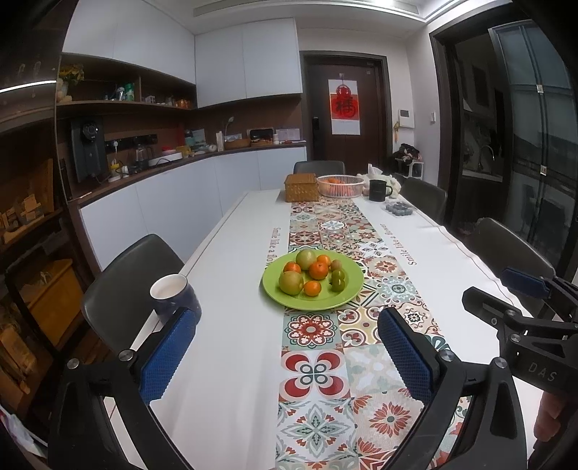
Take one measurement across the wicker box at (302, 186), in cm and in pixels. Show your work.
Physical span ≈ 15.1 cm
Opposite edges: (285, 188), (317, 186)
Apparent span = √((317 − 285)² + (188 − 186)²) = 32 px
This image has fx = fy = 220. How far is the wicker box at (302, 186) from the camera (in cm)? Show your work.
Distance from the camera = focal length × physical span / apparent span = 220 × 15.1 / 32 = 103.8 cm
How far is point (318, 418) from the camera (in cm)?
22.4
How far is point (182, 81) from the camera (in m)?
1.43
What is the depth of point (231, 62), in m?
1.53
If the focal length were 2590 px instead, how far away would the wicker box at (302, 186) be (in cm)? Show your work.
Distance from the camera = focal length × physical span / apparent span = 2590 × 15.1 / 32 = 1222.2 cm
